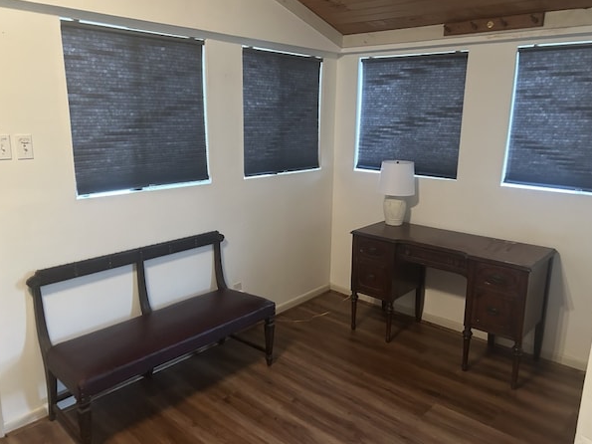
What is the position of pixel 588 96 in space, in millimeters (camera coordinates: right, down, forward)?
(1703, -733, 2685)

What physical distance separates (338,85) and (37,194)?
97.5 inches

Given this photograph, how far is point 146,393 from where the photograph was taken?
260cm

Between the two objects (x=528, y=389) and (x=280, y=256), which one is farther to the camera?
(x=280, y=256)

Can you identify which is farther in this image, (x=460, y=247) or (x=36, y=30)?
(x=460, y=247)

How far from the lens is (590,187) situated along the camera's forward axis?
2758mm

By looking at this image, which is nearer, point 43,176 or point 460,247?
point 43,176

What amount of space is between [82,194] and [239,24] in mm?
1408

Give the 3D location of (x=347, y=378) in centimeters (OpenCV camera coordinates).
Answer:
(31, 95, 278)

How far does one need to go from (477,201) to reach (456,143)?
17.1 inches

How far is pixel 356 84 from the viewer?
144 inches

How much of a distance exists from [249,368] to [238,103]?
68.0 inches

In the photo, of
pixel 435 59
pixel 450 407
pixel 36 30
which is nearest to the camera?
pixel 36 30

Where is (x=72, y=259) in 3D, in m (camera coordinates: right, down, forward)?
(-1.17, 0.19, 2.36)

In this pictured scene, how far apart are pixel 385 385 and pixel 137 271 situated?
1.60 metres

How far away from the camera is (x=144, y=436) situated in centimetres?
226

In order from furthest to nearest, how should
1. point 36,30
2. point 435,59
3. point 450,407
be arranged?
point 435,59
point 450,407
point 36,30

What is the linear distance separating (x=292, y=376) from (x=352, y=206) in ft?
5.25

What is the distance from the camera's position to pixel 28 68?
2072 millimetres

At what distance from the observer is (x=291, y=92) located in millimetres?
3445

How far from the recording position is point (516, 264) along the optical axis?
2.59 meters

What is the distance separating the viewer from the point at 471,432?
2.32m

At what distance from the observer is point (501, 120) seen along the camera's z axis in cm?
299
